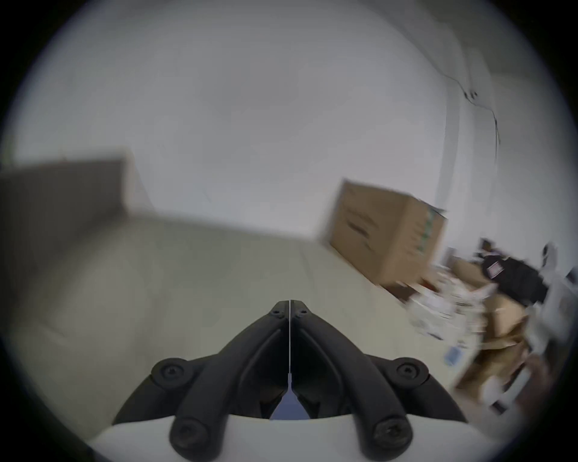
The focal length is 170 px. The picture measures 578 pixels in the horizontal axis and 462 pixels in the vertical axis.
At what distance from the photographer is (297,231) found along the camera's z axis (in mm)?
1247

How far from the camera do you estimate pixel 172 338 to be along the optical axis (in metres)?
0.296

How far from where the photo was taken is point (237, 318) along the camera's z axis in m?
0.436

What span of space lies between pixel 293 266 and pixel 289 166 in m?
0.653

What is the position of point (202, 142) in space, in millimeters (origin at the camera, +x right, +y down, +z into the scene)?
(-539, -556, 887)

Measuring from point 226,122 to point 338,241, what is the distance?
1145 mm

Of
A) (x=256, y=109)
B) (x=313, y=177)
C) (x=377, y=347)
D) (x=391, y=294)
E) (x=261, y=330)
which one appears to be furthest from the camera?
(x=313, y=177)

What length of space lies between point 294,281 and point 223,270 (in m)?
0.300

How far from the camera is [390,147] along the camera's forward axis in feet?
3.976

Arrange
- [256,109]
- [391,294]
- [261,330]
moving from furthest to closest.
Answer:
[256,109] → [391,294] → [261,330]

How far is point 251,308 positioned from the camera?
1.627ft

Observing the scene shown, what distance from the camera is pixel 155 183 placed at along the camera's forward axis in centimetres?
87.4

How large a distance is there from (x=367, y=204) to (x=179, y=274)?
108.0cm

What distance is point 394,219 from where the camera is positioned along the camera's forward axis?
0.796 meters

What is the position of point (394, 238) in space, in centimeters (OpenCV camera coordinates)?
(54.4, 3.7, 78.4)

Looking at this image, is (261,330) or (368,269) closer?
(261,330)

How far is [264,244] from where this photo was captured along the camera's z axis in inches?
41.39

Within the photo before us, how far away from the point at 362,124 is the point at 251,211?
3.568 ft

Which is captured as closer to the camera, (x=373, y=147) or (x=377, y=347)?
(x=377, y=347)

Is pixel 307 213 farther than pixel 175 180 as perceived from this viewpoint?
Yes

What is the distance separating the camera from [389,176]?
4.259 ft

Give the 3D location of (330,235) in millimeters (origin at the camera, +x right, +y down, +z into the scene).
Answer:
(322, 30, 1329)

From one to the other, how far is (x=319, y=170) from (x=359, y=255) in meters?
0.638
